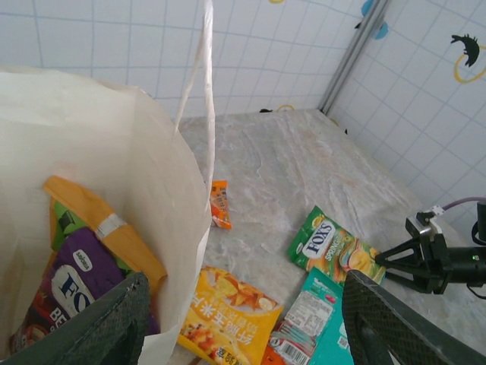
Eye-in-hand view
Would a sideways shift to the camera's left take the gripper toward or away from the orange-yellow packet at x=218, y=199?
toward

Would a sideways shift to the camera's left take the gripper away from or toward the orange-yellow packet at x=218, y=199?
toward

